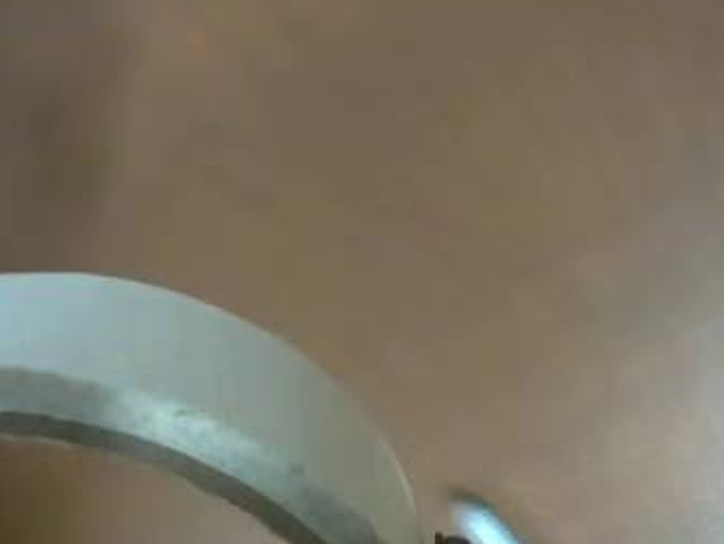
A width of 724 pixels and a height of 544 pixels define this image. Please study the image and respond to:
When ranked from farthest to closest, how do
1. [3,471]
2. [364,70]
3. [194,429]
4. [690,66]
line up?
[3,471]
[364,70]
[690,66]
[194,429]

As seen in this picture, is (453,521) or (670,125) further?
(453,521)

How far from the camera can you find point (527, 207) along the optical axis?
23.5cm

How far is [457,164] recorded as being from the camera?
238mm

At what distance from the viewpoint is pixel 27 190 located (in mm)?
275

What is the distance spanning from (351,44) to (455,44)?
3.5 cm

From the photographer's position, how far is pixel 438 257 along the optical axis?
0.244 m

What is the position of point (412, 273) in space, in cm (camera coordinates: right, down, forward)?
(1.8, 0.1, 24.7)

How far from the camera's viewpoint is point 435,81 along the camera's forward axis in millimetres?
236

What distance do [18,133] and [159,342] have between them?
231mm

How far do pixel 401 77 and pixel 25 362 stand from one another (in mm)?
192

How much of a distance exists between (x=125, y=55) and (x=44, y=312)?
0.207 m

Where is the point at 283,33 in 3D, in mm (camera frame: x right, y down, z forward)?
(-26, -80, 245)

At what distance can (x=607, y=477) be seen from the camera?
242mm

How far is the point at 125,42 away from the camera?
25.8cm

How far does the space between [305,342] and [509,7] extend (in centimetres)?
13.4

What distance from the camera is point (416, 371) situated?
25.2 centimetres

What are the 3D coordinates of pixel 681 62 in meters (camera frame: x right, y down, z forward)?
(0.101, -0.066, 0.218)

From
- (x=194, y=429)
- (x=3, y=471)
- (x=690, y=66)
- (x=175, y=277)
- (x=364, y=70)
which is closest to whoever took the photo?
(x=194, y=429)

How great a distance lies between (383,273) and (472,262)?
32 millimetres

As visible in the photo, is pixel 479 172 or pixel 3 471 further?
pixel 3 471

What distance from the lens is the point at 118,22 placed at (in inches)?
10.13

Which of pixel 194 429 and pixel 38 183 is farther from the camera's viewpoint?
pixel 38 183
